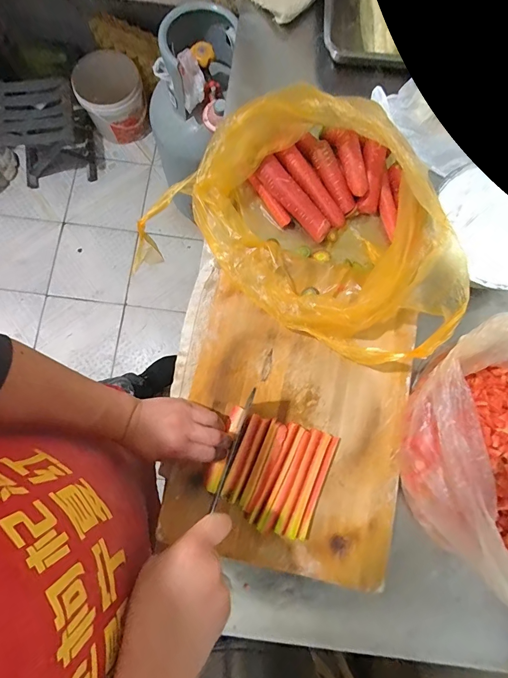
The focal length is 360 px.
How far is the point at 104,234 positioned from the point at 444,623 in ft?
4.794

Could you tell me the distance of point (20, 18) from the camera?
100.7 centimetres

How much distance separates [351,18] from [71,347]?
1.241 meters

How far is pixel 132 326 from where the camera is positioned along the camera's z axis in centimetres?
133.0

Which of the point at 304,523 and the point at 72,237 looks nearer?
the point at 304,523

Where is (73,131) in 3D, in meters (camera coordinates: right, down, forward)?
(-0.674, -0.772, 1.253)

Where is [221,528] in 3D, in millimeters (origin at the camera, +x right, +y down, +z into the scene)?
(-33, 184, 354)

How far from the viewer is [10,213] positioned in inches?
53.64

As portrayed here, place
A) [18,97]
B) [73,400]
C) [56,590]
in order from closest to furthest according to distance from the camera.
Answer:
[56,590] → [73,400] → [18,97]

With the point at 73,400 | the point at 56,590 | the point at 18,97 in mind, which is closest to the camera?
the point at 56,590

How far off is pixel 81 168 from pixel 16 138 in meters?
0.238

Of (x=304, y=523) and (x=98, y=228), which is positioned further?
(x=98, y=228)

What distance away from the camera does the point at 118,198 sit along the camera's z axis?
4.558 ft

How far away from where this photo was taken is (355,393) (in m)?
0.535

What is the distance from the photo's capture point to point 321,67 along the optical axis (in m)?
0.679

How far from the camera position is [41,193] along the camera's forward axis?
1.420 metres

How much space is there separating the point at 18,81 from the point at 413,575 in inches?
70.81

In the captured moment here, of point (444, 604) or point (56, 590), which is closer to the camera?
point (56, 590)

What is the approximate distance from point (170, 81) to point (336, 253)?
0.626 meters

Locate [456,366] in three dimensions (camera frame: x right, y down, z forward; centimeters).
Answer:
(22.7, 3.0, 41.8)

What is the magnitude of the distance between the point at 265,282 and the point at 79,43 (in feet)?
4.354

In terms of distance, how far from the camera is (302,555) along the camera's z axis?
49.4 centimetres

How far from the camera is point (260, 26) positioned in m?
0.592
